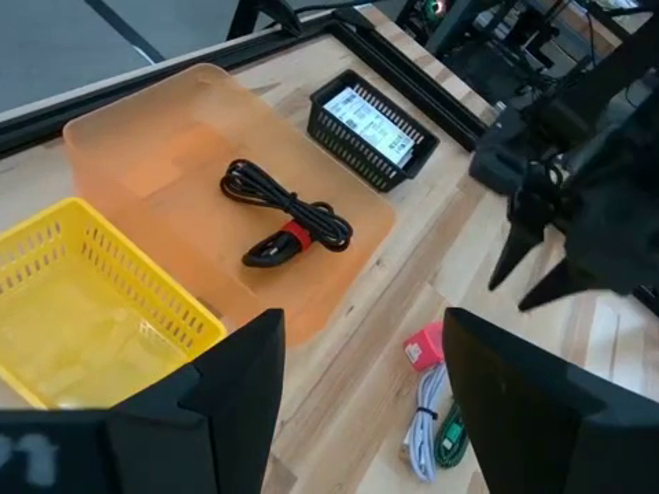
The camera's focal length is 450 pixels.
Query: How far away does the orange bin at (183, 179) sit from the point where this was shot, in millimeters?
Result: about 442 millimetres
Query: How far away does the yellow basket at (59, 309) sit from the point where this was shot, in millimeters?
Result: about 325 millimetres
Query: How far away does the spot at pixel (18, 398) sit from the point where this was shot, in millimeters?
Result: about 288 millimetres
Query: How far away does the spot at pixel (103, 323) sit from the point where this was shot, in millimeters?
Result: about 333 millimetres
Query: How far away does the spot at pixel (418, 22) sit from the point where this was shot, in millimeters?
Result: about 2460 millimetres
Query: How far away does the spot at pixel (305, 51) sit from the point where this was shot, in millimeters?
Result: about 665 millimetres
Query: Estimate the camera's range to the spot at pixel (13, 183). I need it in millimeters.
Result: about 363 millimetres
